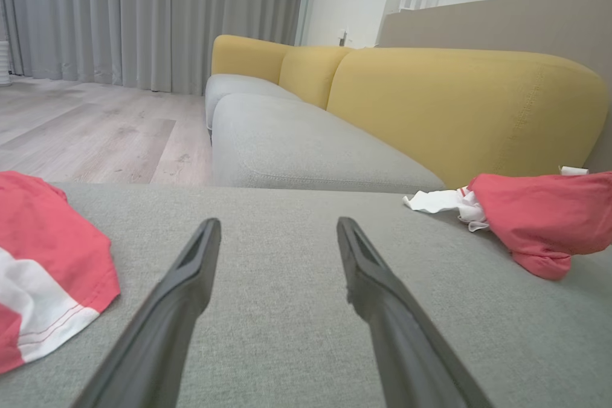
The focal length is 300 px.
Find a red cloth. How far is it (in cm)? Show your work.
Position in the image: (554, 213)
Opposite edges: (557, 175), (560, 279)
Size in the image = sqrt((560 - 557)^2 + (279 - 175)^2) = 104 px
True size: about 12.0 cm
Distance = focal length * true size / size in the image = 300 * 12.0 / 104 = 34.6 cm
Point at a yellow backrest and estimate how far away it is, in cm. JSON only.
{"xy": [495, 112], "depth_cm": 69.2}
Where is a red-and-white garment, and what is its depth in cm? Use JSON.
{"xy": [3, 281], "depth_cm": 17.8}
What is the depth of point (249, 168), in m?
0.639
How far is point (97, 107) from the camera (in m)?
2.230
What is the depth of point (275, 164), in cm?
64.3
